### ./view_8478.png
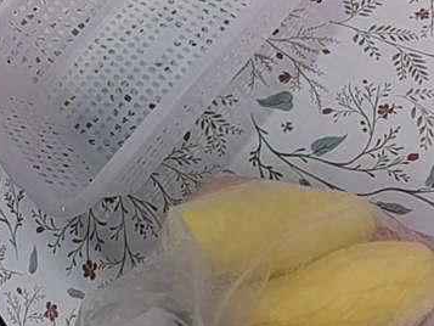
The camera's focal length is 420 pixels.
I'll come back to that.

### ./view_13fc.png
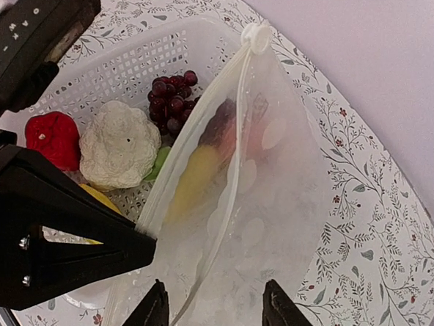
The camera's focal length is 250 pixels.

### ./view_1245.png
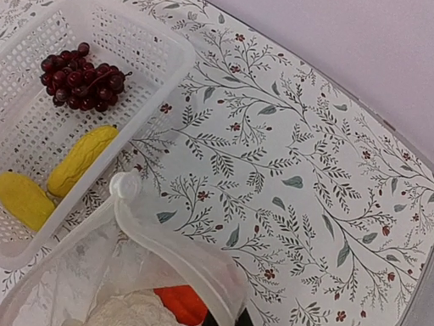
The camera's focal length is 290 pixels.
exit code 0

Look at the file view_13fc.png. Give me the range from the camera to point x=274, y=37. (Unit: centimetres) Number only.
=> 49.0
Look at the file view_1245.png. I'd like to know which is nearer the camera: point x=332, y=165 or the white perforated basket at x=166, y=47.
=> white perforated basket at x=166, y=47
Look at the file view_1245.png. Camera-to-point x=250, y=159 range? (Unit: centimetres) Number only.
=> 40.8
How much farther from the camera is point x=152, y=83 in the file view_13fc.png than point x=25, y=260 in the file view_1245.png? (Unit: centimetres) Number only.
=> 9.7
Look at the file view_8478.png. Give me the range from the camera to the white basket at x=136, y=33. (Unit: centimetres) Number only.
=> 44.2
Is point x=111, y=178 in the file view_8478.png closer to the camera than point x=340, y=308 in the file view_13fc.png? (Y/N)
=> Y
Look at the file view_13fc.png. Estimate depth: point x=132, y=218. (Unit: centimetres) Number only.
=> 31.5
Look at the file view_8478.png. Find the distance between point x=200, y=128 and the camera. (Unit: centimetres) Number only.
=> 38.3
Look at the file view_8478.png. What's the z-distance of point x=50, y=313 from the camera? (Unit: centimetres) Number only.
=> 36.9
